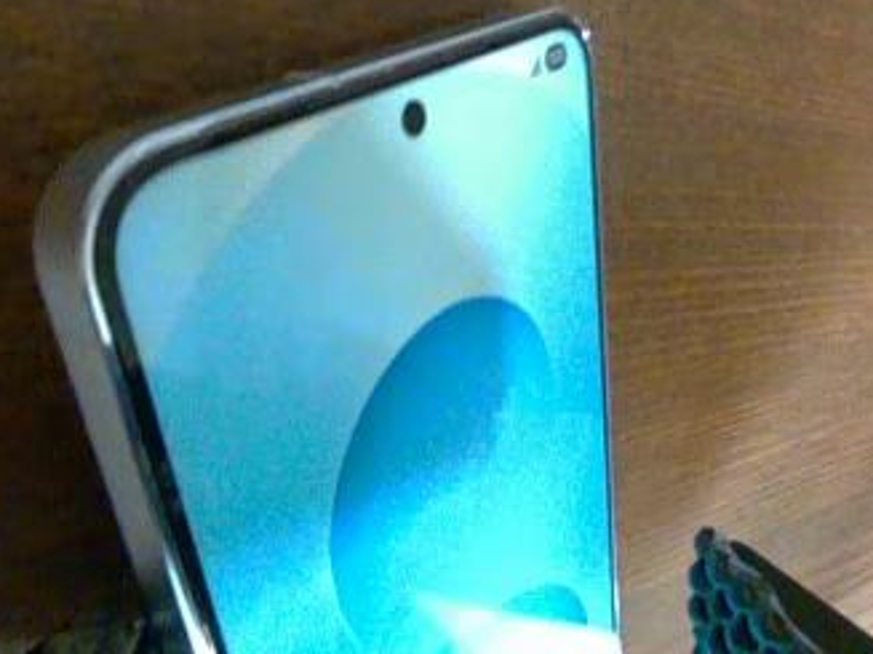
Robot, how far up or down in your own frame do you need to shift to line up with the phone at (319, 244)? In meters, please. Leave out the unit. Positive means up.
0.041
State the lateral offset of the phone with respect to the gripper tips. In meters, please. Leave out the unit. Count right as positive.
-0.012
How far off is the phone from whoever took this picture? In meters, please. Leave out the unit.
0.078
